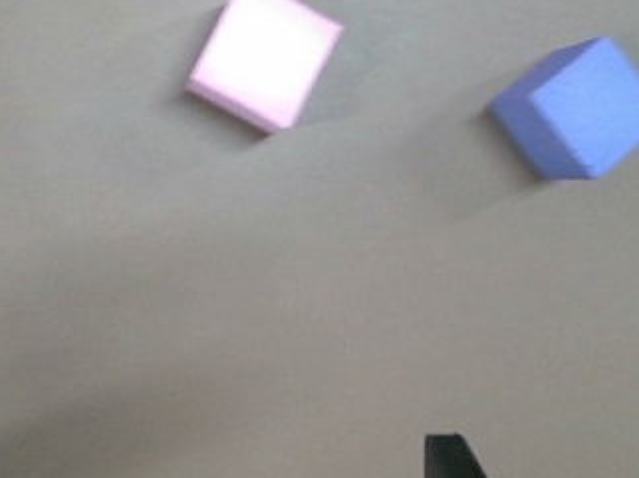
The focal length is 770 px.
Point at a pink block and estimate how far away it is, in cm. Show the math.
Pixel: (264, 54)
Opposite edges: (212, 29), (315, 85)
Size in the image = √((315 − 212)² + (85 − 29)²) = 117 px
Real size ≈ 6.2 cm
Distance = focal length × real size ÷ size in the image = 770 × 6.2 ÷ 117 = 40.8 cm
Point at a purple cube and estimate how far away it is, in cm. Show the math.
Pixel: (578, 108)
Opposite edges: (521, 157), (636, 68)
Size in the image = √((636 − 521)² + (157 − 68)²) = 145 px
Real size ≈ 8.4 cm
Distance = focal length × real size ÷ size in the image = 770 × 8.4 ÷ 145 = 44.6 cm
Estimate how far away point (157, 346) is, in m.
0.463
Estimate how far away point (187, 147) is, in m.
0.464
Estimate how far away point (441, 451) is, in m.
0.140
